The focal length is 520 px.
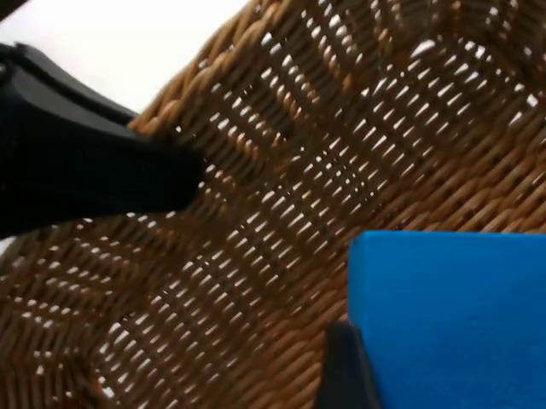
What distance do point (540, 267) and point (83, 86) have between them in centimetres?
15.5

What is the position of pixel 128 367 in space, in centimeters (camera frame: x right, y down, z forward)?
(-7.2, 7.4, 26.2)

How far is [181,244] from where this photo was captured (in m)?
0.249

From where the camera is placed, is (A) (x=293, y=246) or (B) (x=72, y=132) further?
(A) (x=293, y=246)

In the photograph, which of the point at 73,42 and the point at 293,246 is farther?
the point at 73,42

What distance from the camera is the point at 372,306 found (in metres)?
0.113

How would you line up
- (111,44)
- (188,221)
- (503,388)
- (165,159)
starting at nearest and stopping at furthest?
1. (503,388)
2. (165,159)
3. (188,221)
4. (111,44)

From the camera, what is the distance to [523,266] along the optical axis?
0.111 m

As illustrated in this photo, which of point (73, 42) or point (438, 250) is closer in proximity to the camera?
point (438, 250)

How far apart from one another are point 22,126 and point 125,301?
0.437 ft

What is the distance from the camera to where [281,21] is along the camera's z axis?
18.5 centimetres

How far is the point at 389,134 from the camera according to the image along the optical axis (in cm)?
25.7

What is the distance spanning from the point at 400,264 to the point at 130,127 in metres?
0.114

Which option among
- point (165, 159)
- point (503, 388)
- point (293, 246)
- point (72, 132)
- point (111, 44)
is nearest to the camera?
point (503, 388)

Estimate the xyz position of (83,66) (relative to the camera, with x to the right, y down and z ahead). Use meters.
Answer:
(-0.172, -0.140, 0.477)

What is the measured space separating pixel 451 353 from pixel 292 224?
0.154m

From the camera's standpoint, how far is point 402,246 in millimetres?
115

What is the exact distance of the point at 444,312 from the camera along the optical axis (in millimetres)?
112

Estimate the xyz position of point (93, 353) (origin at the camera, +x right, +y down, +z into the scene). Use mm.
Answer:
(-90, 67, 264)

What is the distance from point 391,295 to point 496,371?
26mm

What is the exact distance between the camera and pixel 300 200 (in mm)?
260

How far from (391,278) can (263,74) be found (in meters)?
0.112

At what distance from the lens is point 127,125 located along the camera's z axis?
18.6cm
